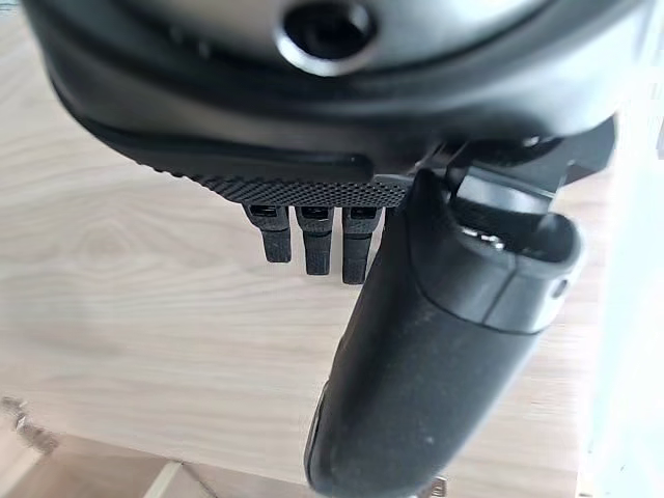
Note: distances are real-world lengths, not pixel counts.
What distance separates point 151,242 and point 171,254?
0.020 meters

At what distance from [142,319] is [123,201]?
0.115 metres

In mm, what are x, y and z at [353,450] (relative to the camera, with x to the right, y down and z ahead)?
(2, 52, 86)

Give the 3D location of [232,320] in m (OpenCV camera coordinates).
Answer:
(-0.101, 0.053, 0.280)

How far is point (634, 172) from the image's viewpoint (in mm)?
169

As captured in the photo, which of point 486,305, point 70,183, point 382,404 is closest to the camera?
point 486,305

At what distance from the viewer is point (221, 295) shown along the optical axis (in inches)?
10.73

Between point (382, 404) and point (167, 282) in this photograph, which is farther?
point (167, 282)

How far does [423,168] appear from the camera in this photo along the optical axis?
6.2cm

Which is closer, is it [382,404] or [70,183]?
[382,404]

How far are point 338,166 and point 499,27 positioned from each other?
33 mm

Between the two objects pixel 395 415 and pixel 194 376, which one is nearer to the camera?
pixel 395 415

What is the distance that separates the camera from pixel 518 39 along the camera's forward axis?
0.146ft

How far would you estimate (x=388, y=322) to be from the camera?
67 mm

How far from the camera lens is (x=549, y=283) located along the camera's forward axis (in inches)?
2.03

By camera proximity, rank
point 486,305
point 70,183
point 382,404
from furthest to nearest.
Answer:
1. point 70,183
2. point 382,404
3. point 486,305

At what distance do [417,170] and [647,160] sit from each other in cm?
18.3

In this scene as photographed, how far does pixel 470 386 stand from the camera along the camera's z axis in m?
0.064

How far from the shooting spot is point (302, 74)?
0.047m

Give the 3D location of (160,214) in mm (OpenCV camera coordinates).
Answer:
(-151, -38, 255)

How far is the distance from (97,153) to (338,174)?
0.277 m

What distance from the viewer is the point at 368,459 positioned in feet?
0.279
